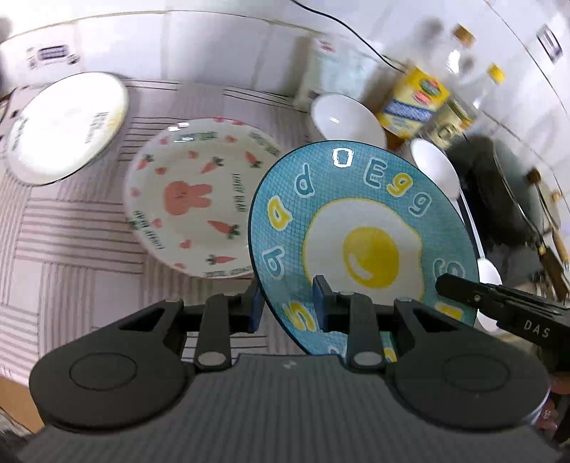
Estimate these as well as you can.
Pixel (150, 46) has a depth from the camera of 30 cm.
The straight-line distance between pixel (91, 200) and pixel (318, 71) is 35 cm.
The range from the camera to pixel (91, 200) is 24 cm.
From the lens, pixel (318, 71) is about 34 cm away.
Seen from the camera, pixel (129, 291) lies at a depth of 22 cm.
From pixel (150, 46) to pixel (269, 37) it is 18 cm.
